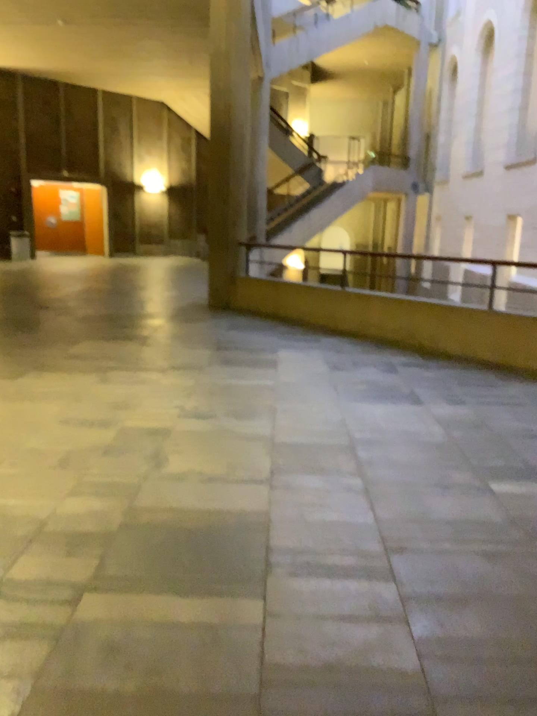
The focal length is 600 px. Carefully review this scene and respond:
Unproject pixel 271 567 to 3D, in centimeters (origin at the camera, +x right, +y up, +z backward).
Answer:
(1, -78, -214)

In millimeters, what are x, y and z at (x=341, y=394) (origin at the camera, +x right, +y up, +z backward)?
(535, -320, -4352)

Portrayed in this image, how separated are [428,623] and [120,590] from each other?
100 cm

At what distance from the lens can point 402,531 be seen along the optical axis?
243 cm

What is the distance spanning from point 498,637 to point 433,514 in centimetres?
78

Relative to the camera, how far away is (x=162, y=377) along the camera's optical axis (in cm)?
458

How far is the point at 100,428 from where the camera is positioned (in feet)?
11.5

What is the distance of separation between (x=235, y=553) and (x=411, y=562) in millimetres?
650

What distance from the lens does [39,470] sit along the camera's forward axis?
9.61ft

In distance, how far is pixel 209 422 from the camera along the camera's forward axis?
3645 mm

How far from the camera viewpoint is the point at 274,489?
278 cm

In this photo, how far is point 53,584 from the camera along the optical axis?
2.02m

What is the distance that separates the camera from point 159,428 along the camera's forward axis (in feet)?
11.5

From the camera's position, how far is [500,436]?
362cm

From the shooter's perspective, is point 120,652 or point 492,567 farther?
point 492,567

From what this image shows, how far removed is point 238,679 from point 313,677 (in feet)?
0.68

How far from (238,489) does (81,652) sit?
3.77 ft

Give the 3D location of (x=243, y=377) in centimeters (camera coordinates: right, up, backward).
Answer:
(-19, -21, -468)

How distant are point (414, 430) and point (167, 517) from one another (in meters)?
1.76
